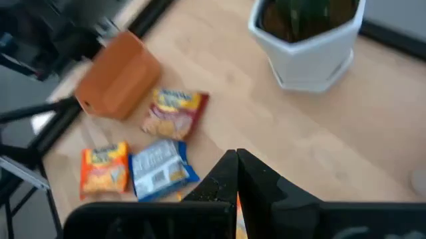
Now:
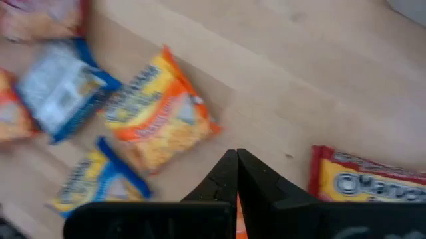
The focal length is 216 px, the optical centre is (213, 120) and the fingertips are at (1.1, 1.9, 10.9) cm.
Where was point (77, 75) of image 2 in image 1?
[174, 165]
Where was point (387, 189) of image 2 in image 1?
out of view
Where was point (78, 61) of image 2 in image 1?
[177, 155]
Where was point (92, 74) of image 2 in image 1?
[183, 167]
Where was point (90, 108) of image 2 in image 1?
[172, 189]
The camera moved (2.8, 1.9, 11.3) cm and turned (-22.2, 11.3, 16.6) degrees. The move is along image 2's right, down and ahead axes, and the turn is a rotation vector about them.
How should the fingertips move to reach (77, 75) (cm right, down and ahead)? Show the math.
Same point in image 1: (174, 165)
Lens distortion: small
Corrected for the turn = (174, 165) rotated by (22.2, -11.3, -16.6) degrees = (132, 97)
Shift in x = 132 − 77 = 55 px
Pixels from centre = 132 − 213 = -81 px
Depth = (focal length × move right − pixels from centre × move ahead) / shift = (216 × 2.8 − (-81) × 11.3) / 55 = (604.8 − (-915.3)) / 55 = 1520.1 / 55 = 27.6 cm
Right of the camera ≈ -17.6 cm
Down from the camera ≈ -5.9 cm
Offset = (right, down, depth) − fingertips = (-17.6, -5.9, 27.6) − (1.1, 1.9, 10.9) = (-18.7, -7.8, 16.7) cm
If I closed now, would that point be between the fingertips? no
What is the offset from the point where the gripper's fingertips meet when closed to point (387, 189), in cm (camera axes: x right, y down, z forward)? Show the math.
Same point in image 1: out of view, so can't triangulate
Depth ≈ 19.3 cm
Right of the camera ≈ 15.7 cm
Down from the camera ≈ 6.3 cm
Offset = (right, down, depth) − fingertips = (15.7, 6.3, 19.3) − (1.1, 1.9, 10.9) = (14.6, 4.4, 8.4) cm
If I closed now, would that point be between the fingertips? no
